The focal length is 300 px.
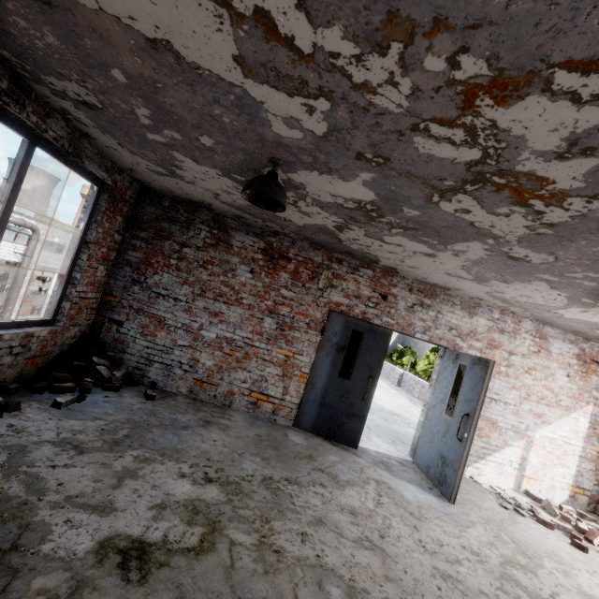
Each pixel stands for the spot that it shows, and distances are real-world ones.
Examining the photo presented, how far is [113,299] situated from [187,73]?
4.27m

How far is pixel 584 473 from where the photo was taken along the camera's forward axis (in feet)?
19.1

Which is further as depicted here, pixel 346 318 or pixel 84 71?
pixel 346 318

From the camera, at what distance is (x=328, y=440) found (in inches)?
207

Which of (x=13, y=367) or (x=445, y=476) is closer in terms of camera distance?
(x=13, y=367)

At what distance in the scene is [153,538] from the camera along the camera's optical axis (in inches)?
89.1

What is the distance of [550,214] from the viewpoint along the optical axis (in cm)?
219

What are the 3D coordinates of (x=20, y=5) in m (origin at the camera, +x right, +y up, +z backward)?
(-1.68, 1.77, -1.80)

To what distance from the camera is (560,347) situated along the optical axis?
5828mm

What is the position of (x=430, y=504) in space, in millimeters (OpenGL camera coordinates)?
(1795, -2824, -4117)

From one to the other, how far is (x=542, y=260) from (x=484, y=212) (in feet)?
3.67

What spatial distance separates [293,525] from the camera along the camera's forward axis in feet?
9.44

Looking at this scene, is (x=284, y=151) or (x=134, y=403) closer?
(x=284, y=151)

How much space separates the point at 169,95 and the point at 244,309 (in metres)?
3.50

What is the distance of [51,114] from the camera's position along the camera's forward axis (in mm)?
3131

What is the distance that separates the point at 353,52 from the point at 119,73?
178 cm

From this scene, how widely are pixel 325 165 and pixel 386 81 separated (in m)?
1.02

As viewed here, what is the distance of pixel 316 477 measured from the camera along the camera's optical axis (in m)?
3.88

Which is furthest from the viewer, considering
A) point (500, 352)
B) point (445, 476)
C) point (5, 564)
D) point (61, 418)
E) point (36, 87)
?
point (500, 352)

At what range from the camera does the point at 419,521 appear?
3.63 meters

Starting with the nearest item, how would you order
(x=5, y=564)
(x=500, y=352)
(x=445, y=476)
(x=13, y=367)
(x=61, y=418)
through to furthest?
(x=5, y=564) < (x=61, y=418) < (x=13, y=367) < (x=445, y=476) < (x=500, y=352)

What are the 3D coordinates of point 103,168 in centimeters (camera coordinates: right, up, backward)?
(-272, 181, -416)

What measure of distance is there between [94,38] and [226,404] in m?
4.84
